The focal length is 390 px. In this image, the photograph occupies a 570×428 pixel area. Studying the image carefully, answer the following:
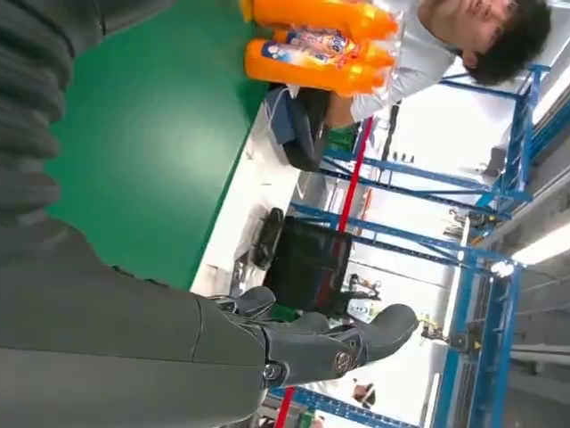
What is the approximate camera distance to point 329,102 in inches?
47.05

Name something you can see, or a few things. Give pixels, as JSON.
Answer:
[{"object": "bright ceiling light", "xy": [558, 239]}]

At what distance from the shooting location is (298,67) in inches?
28.89

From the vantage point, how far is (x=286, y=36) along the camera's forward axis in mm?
853

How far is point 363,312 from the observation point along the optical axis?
4.240m

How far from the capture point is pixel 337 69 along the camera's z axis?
71.5 cm

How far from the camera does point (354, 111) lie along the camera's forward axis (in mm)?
1173

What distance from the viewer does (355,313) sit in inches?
166.01
